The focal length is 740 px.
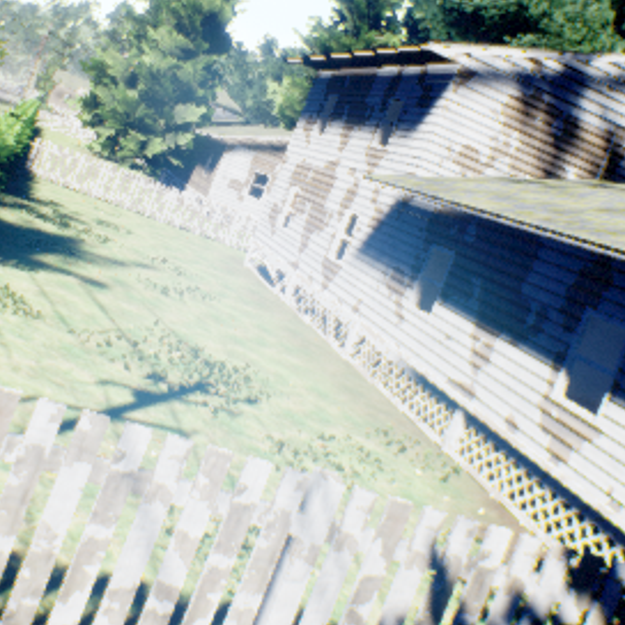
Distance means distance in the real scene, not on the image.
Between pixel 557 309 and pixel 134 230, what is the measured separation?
54.3 ft

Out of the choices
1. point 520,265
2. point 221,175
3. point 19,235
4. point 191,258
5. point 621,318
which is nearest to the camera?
point 621,318

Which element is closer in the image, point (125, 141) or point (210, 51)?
point (125, 141)

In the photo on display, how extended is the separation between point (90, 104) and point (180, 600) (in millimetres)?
50879

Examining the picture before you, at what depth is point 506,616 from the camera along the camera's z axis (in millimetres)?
6329

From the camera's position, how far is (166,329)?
15.1m

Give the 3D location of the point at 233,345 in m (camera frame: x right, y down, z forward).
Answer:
(-1.78, 0.61, 16.19)

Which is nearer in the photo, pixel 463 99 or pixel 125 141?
pixel 463 99

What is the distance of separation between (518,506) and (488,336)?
3046 millimetres

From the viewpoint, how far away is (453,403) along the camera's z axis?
50.5 ft

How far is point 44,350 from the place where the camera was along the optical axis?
11.1m

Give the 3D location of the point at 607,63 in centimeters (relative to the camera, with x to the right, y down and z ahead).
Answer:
(774, -671, 1970)

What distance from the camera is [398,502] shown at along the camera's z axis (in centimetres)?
571

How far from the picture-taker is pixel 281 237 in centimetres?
2571

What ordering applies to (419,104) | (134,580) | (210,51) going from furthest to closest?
(210,51)
(419,104)
(134,580)

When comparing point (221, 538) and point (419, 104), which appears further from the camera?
point (419, 104)

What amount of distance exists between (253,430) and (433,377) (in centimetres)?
521

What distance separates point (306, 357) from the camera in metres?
18.1

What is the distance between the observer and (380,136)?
70.3 ft

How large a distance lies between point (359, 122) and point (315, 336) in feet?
22.5

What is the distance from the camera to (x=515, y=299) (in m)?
14.4

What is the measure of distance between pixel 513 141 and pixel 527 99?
1.12 m

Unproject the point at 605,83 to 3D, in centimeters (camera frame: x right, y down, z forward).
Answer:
(770, -619, 1986)
